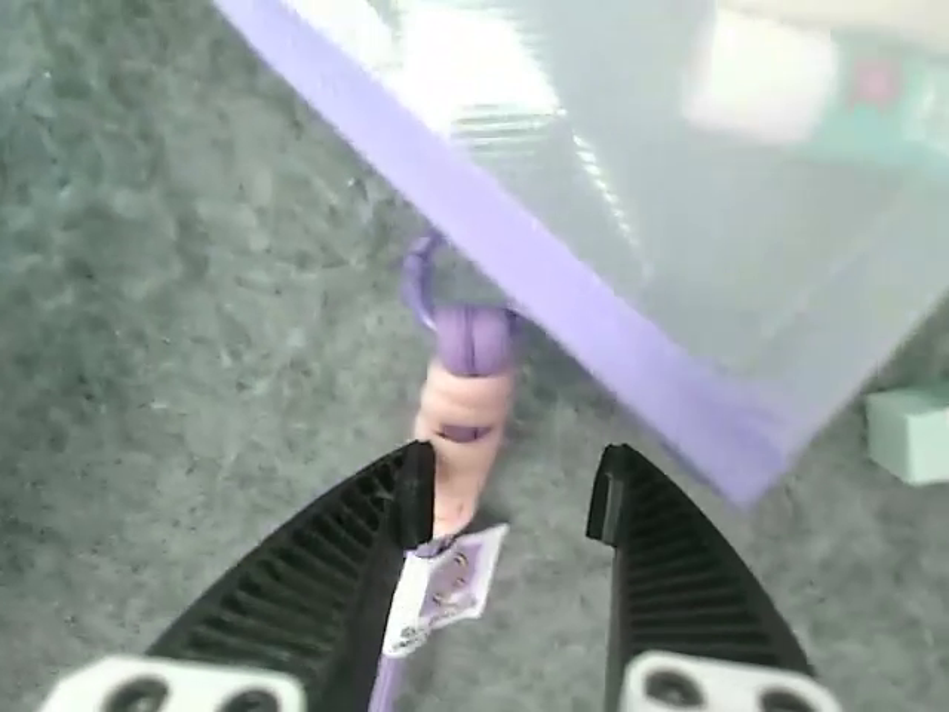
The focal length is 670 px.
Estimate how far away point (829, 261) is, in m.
0.146
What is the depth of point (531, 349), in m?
0.152
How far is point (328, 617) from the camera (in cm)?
8.7
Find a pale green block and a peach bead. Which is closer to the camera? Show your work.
Pale green block: at (912, 430), depth ≈ 14.1 cm
Peach bead: at (463, 430), depth ≈ 12.1 cm
Comparison: 12.1 < 14.1
Answer: peach bead
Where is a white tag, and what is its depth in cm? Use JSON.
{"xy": [445, 579], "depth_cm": 16.6}
